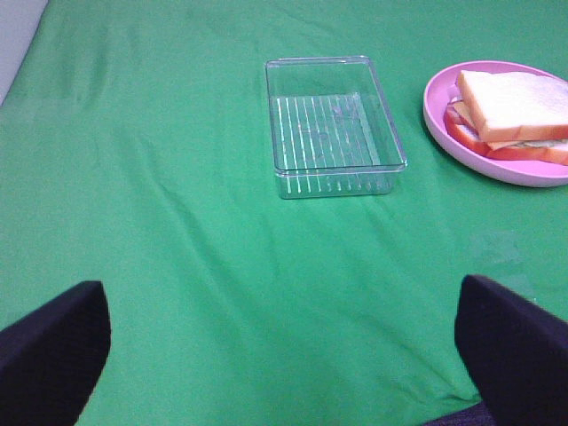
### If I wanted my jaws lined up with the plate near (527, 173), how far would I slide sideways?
Probably 0.256 m right.

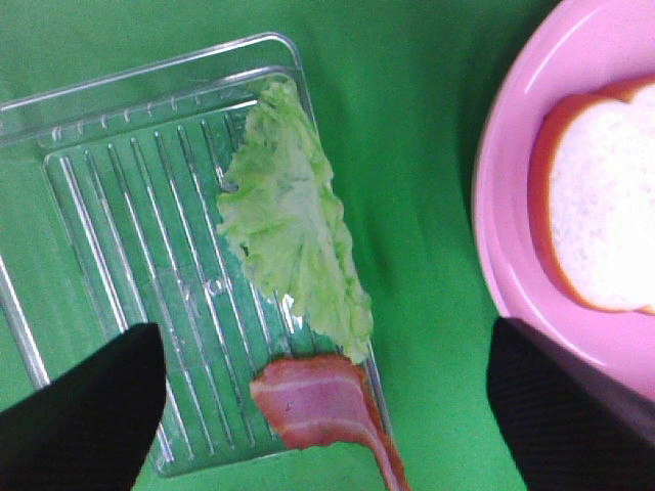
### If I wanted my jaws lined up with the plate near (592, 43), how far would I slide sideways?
Probably 0.114 m right.

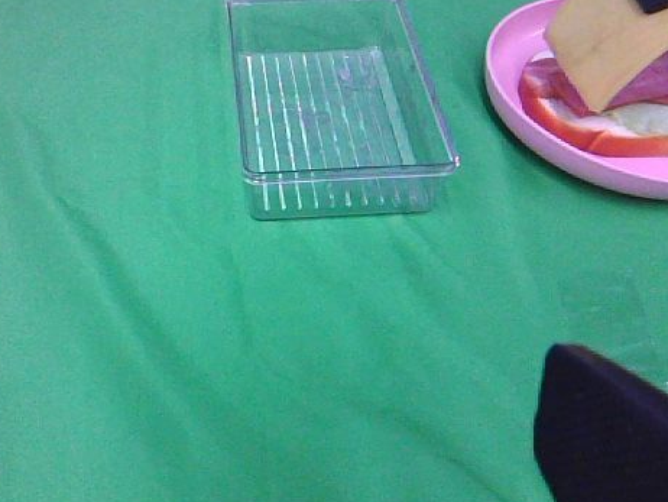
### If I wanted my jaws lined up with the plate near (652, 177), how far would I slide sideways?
Probably 0.256 m right.

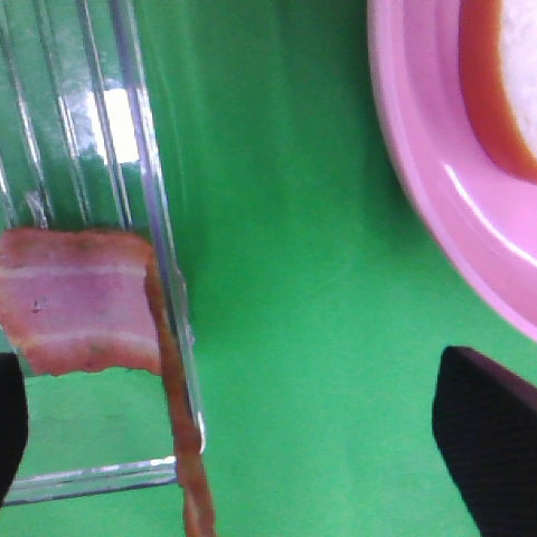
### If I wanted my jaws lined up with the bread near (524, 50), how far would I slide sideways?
Probably 0.073 m right.

